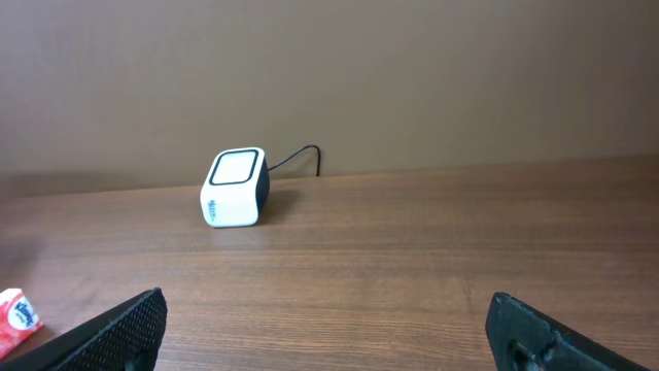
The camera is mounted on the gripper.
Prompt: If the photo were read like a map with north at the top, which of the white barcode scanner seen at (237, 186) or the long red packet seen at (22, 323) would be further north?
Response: the white barcode scanner

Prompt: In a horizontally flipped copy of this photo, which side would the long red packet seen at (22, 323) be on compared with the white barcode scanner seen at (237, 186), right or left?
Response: right

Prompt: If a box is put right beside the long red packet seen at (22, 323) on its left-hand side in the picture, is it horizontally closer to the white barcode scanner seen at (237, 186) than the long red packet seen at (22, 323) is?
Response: no

